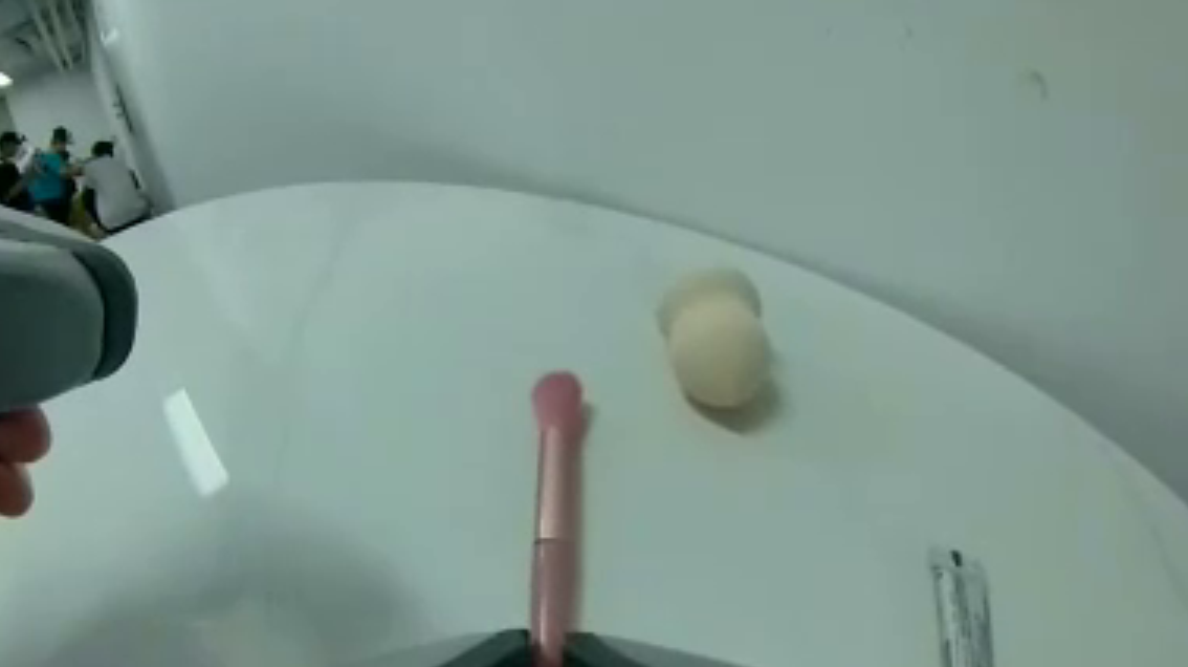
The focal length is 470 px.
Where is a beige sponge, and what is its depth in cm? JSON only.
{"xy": [718, 344], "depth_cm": 15.8}
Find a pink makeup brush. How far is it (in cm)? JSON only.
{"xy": [554, 511], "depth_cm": 14.6}
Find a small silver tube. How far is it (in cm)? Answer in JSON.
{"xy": [960, 640], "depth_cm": 10.5}
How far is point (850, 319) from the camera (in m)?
0.212
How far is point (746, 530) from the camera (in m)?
0.140
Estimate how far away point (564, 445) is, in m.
0.164
